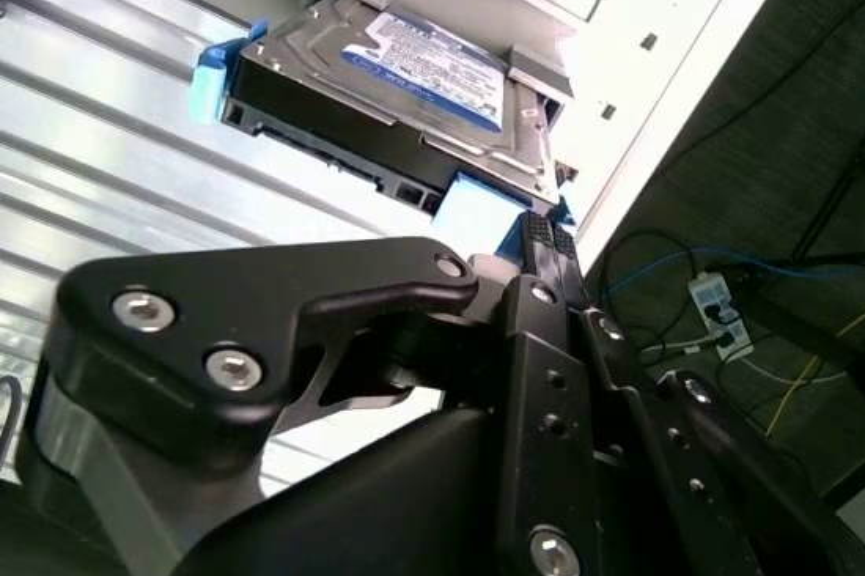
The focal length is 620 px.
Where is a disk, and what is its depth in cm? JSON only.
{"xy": [395, 66], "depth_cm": 21.6}
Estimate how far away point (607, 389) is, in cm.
10.8
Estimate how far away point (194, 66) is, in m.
0.320
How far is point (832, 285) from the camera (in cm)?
131.7
